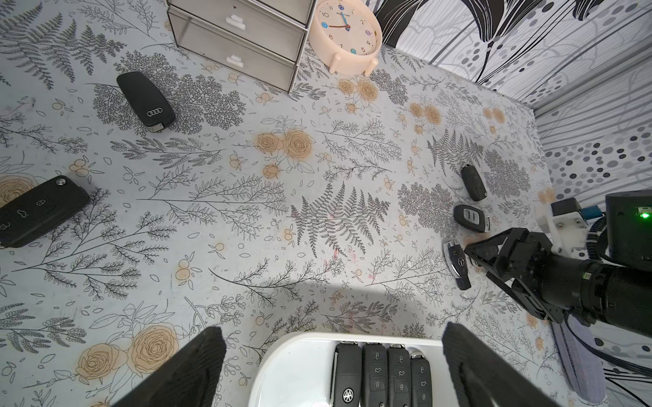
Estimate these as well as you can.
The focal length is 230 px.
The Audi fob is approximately 34 mm in width.
